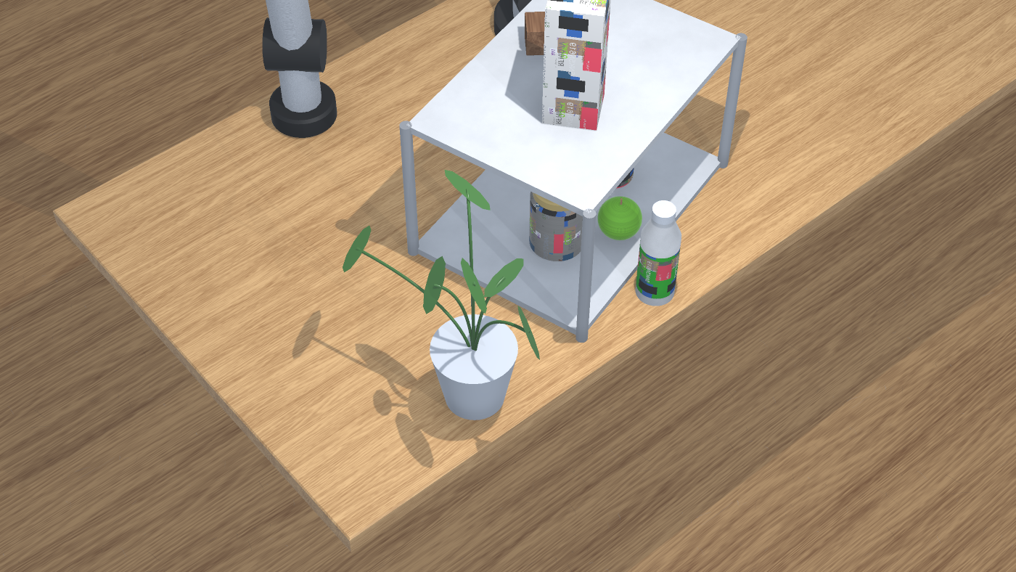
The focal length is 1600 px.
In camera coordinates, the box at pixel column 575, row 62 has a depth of 1.9 m.
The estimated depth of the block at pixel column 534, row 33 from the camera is 2.0 m.
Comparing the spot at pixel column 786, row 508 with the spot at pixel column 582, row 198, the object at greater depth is the spot at pixel column 786, row 508.
